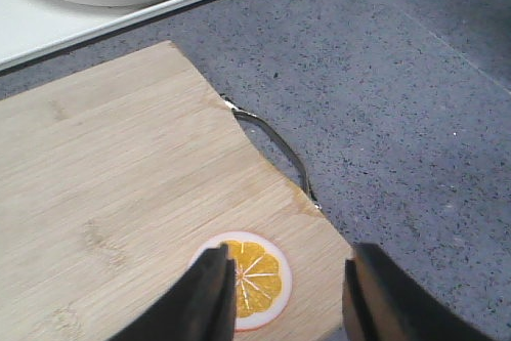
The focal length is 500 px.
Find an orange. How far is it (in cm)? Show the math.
Location: (263, 275)
Endpoints: (233, 231), (272, 319)
Size in the image = sqrt((272 - 233)^2 + (319 - 231)^2) = 96 px
Actual size ≈ 5.5 cm
Depth = focal length * actual size / size in the image = 500 * 5.5 / 96 = 28.6 cm
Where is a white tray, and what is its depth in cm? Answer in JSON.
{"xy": [13, 25], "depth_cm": 38.7}
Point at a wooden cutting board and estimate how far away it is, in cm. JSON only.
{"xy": [101, 173], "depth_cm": 30.9}
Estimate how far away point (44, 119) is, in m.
0.33
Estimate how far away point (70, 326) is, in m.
0.26
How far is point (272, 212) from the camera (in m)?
0.31
